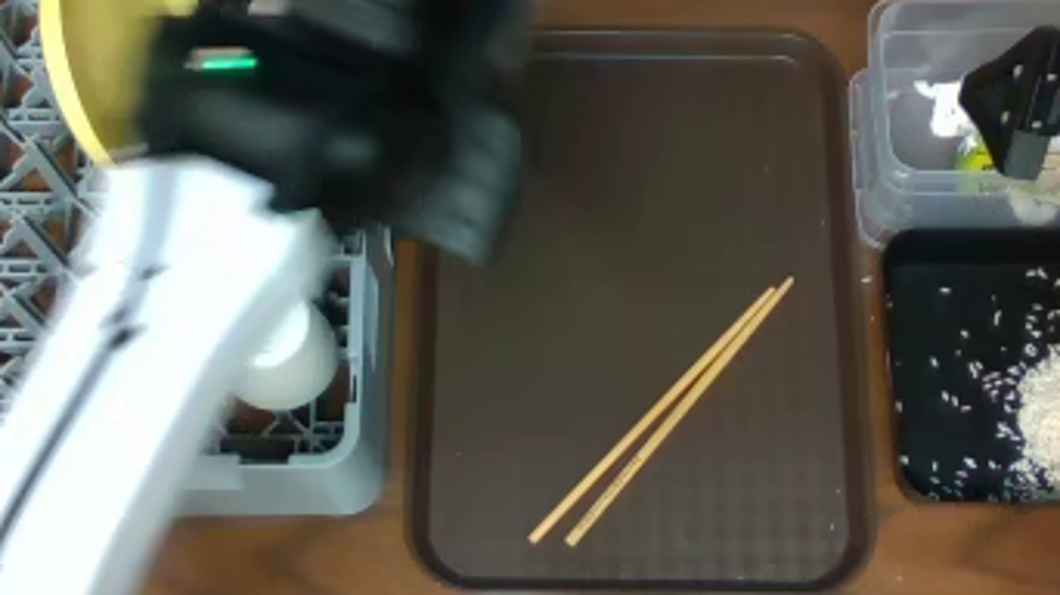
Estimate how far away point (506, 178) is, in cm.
62.4
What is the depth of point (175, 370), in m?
0.43
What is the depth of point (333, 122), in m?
0.45
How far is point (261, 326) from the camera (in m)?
0.47
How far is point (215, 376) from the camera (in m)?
0.45
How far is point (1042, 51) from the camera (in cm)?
62.1
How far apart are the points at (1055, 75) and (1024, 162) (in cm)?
4.0
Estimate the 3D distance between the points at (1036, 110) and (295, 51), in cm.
34.3
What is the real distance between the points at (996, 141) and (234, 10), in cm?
36.1
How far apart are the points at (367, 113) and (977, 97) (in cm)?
35.3
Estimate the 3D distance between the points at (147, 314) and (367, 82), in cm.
10.1
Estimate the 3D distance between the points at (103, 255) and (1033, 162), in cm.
41.6
